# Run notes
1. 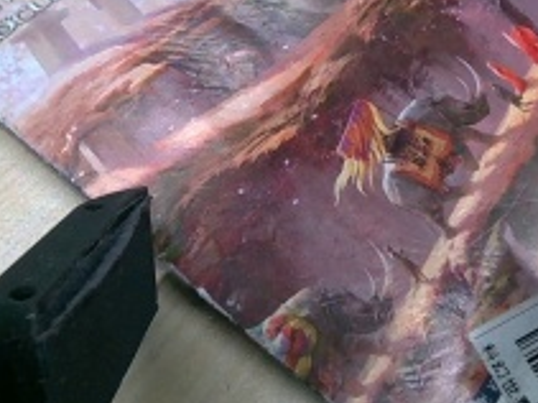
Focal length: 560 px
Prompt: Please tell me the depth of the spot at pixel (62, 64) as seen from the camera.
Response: Around 12.1 cm

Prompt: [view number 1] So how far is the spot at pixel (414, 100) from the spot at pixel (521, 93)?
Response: Around 2.5 cm

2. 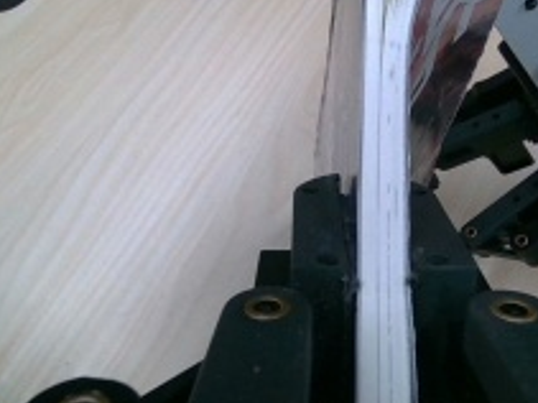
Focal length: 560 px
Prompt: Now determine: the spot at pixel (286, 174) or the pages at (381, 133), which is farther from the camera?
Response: The spot at pixel (286, 174)

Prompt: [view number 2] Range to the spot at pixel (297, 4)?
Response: Around 41.0 cm

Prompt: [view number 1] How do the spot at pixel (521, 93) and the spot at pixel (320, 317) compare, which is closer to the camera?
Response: The spot at pixel (320, 317)

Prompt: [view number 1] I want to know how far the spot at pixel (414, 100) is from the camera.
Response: Around 11.9 cm

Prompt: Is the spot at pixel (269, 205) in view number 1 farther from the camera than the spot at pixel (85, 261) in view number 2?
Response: No

